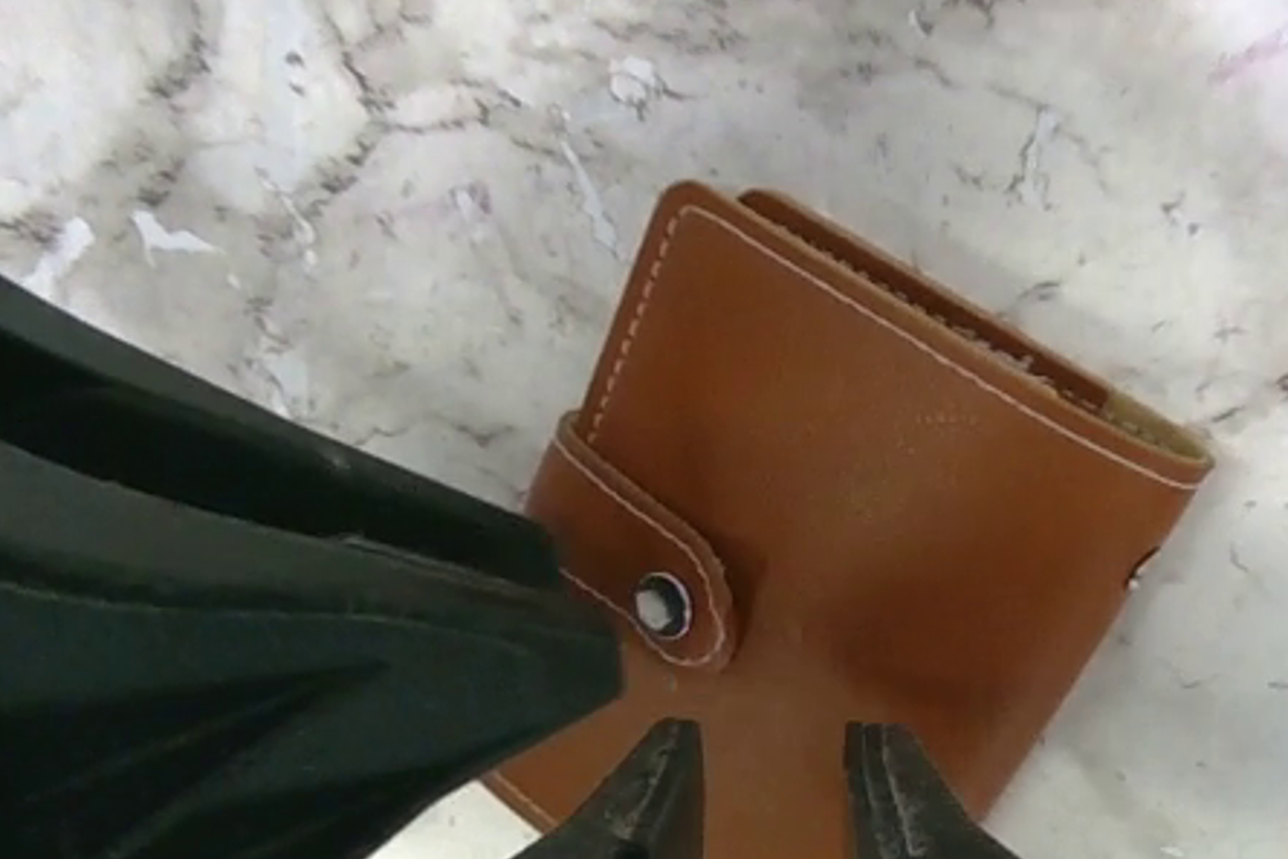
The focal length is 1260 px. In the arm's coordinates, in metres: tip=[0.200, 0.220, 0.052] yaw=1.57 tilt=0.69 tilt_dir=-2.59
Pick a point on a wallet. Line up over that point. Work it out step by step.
Wallet: at (855, 498)
Going straight down, the gripper lands at: (858, 674)
Gap right in the image ≈ 0.000 m
Gap up in the image ≈ 0.024 m
Image right, in the arm's axes = (cos(yaw), sin(yaw)) = (cos(1.57), sin(1.57)) = (0.001, 1.000)
Image up, in the arm's axes = (-sin(yaw), cos(yaw)) = (-1.000, 0.001)
Move = gap right × image right + gap up × image up = 0.000 × (0.001, 1.000) + 0.024 × (-1.000, 0.001) = (-0.024, 0.000) m
Target = tip + move = (0.200, 0.220) + (-0.024, 0.000) = (0.176, 0.220) m
Length of the move = √((-0.024)² + 0.000²) = 0.024 m
Lined up to begin with (within 0.02 m)? 0.024 ≥ 0.02, so no
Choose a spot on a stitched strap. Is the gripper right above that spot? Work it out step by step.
Stitched strap: at (623, 539)
Going straight down, the gripper lands at: (858, 674)
Gap right in the image ≈ -0.033 m
Gap up in the image ≈ 0.017 m
Image right, in the arm's axes = (cos(yaw), sin(yaw)) = (cos(1.57), sin(1.57)) = (0.001, 1.000)
Image up, in the arm's axes = (-sin(yaw), cos(yaw)) = (-1.000, 0.001)
Move = gap right × image right + gap up × image up = -0.033 × (0.001, 1.000) + 0.017 × (-1.000, 0.001) = (-0.017, -0.033) m
Target = tip + move = (0.200, 0.220) + (-0.017, -0.033) = (0.183, 0.187) m
Length of the move = √((-0.017)² + (-0.033)²) = 0.037 m
Lined up (within 0.02 m)? 0.037 ≥ 0.02, so no
